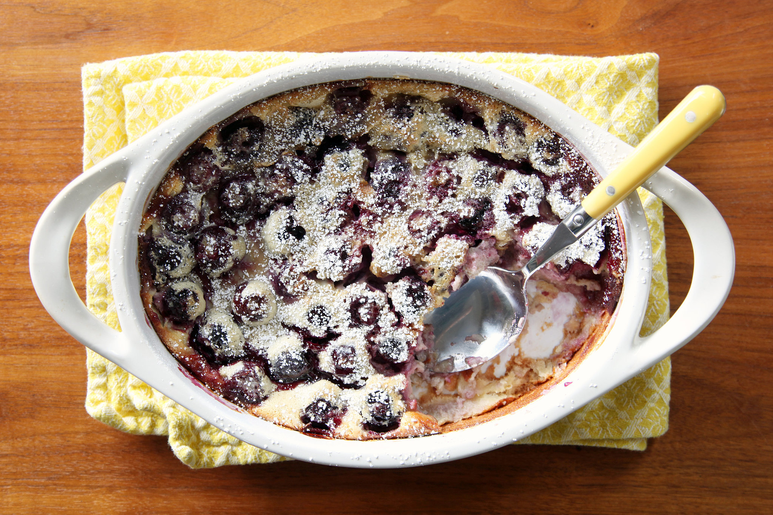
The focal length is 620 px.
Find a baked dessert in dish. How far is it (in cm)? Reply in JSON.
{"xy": [366, 253], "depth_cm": 32.2}
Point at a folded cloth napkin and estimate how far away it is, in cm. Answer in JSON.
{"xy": [202, 75], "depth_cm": 34.2}
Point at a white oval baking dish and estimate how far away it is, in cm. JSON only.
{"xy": [381, 452], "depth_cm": 29.3}
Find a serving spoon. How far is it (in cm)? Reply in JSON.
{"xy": [505, 289], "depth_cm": 32.0}
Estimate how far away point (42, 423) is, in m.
0.363
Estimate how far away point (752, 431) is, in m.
0.359
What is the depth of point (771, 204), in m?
0.351
